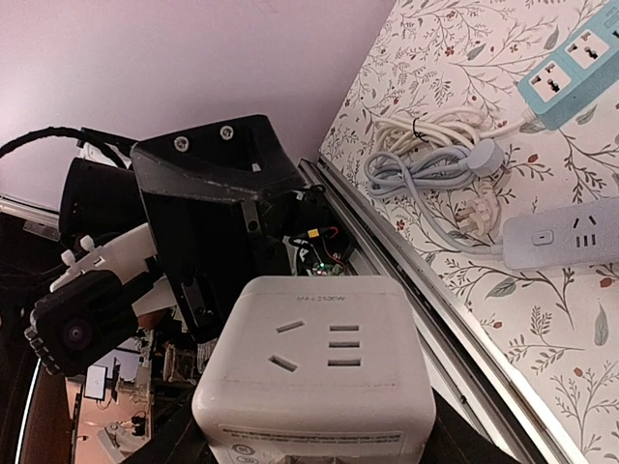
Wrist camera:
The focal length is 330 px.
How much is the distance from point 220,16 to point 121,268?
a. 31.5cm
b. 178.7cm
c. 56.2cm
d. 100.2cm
c.
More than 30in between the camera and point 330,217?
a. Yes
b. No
b.
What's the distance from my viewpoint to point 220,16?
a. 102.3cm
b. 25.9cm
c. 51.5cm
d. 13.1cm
c.
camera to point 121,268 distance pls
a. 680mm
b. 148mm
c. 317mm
b.
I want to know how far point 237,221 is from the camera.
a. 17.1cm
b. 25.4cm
a.
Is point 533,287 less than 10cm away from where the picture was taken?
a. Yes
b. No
b.
